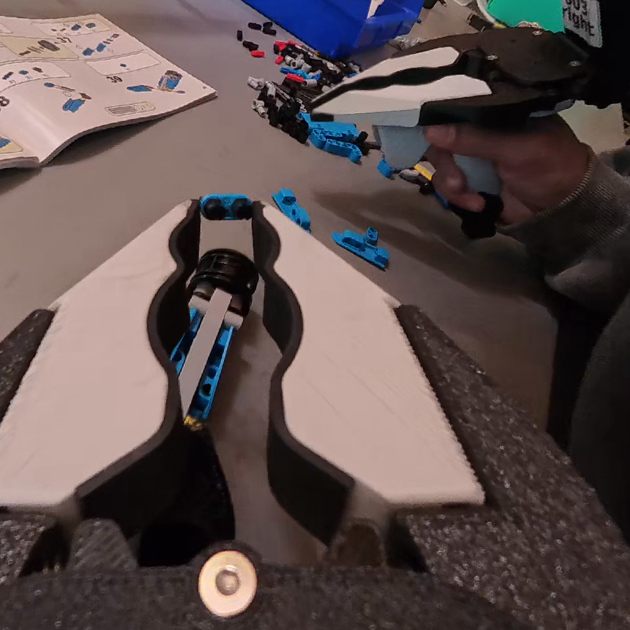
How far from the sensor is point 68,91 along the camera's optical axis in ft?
0.899

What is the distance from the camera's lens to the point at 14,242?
0.208 metres

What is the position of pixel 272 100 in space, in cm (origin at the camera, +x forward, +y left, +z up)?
(40.7, 3.9, 18.3)

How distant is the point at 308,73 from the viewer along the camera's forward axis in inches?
19.57

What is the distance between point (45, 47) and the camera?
299 mm

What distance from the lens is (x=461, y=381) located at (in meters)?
0.086

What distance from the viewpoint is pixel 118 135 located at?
29.1 cm

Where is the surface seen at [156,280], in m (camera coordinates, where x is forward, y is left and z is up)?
(0.097, 0.032, 0.007)

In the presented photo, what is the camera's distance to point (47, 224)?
224mm

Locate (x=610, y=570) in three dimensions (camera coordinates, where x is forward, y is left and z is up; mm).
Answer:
(67, -31, -27)

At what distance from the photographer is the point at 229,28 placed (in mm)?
490

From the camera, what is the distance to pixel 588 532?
0.229 feet
